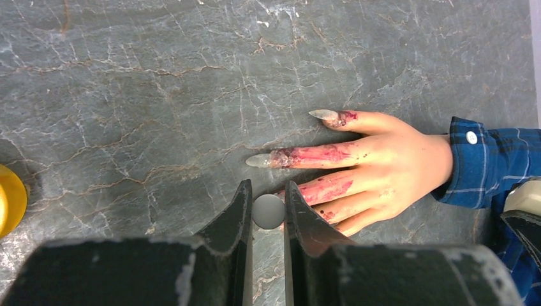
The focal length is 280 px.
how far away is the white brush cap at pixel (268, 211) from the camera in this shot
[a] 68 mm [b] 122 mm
b
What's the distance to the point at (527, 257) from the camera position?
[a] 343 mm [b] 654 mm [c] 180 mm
a
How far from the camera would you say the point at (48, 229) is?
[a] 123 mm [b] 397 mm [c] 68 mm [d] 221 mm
a
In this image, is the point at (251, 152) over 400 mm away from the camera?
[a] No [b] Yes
a
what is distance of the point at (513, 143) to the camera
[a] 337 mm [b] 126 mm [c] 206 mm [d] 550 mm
a
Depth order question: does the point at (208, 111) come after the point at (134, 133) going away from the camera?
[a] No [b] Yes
b
